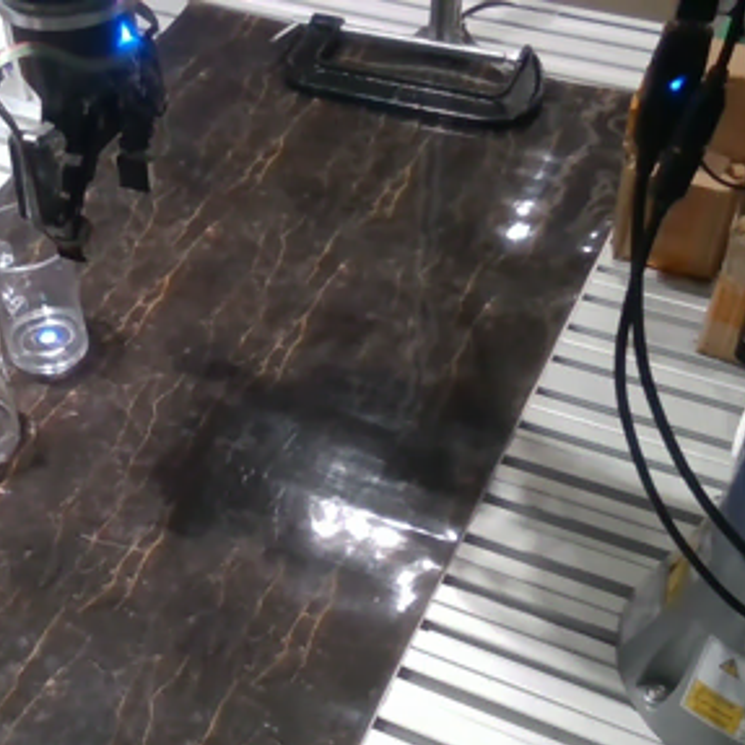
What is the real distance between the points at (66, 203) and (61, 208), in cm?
0.5
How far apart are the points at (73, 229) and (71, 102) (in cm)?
8.5
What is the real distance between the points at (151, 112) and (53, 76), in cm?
12.6
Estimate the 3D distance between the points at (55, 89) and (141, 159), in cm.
12.6
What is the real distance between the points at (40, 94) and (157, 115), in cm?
11.9
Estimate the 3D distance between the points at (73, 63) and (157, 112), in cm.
12.8
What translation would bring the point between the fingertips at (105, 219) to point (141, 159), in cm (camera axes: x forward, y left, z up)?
0.5, -2.5, 4.3
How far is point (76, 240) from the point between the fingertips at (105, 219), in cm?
5.2
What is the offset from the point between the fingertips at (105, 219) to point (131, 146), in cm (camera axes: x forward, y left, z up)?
0.1, -1.8, 5.1
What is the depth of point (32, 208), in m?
0.759
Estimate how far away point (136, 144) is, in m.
0.837
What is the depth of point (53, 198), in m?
0.749
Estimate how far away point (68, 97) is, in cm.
72.7
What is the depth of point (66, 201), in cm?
76.8
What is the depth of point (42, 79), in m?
0.724
